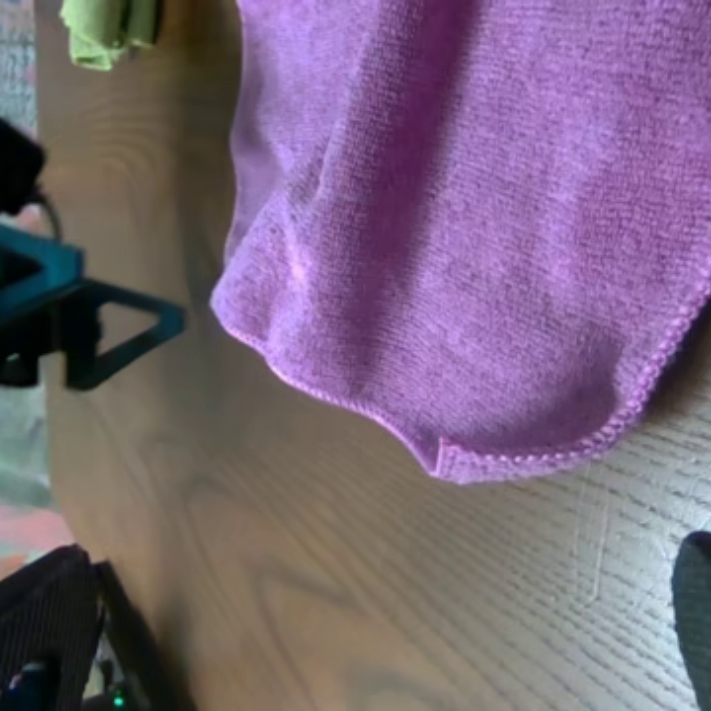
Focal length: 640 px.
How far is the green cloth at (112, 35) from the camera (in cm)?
40.1
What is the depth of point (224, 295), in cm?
24.5
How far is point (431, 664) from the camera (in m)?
0.223
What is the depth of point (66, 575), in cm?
8.9
